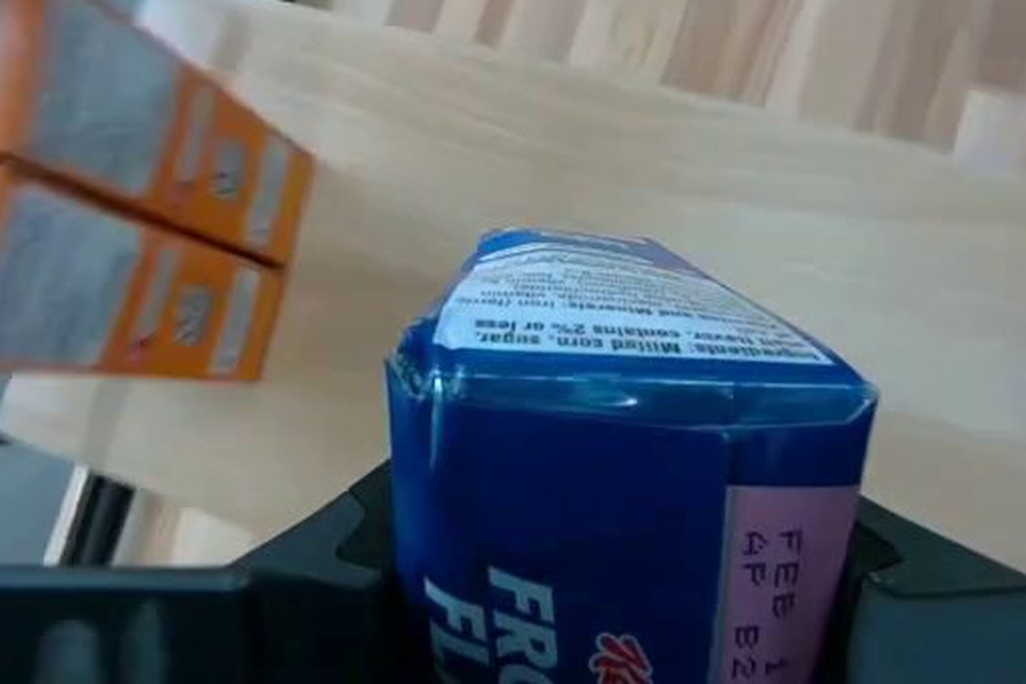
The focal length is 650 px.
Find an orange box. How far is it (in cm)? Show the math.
Location: (41, 283)
Opposite edges: (52, 369), (86, 200)
Size in the image = √((86 - 52)² + (369 - 200)²) = 172 px
Real size ≈ 3.9 cm
Distance = focal length · real size / size in the image = 650 · 3.9 / 172 = 14.7 cm
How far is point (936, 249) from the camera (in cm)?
21.6
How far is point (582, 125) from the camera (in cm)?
23.8
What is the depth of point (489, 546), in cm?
5.6
